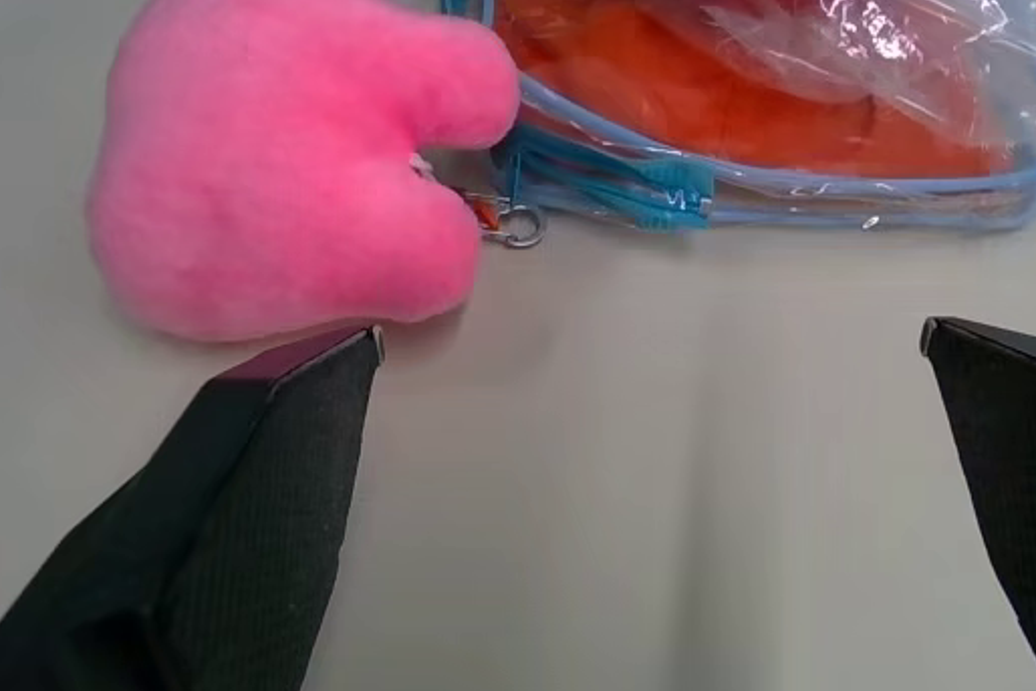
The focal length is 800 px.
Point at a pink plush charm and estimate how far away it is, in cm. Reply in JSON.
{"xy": [265, 202], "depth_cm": 15.0}
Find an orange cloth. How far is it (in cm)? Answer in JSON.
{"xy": [601, 45], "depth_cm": 22.0}
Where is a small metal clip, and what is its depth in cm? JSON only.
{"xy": [516, 226], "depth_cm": 21.4}
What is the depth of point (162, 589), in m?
0.06
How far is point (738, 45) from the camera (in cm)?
22.1
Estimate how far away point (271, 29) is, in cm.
15.5
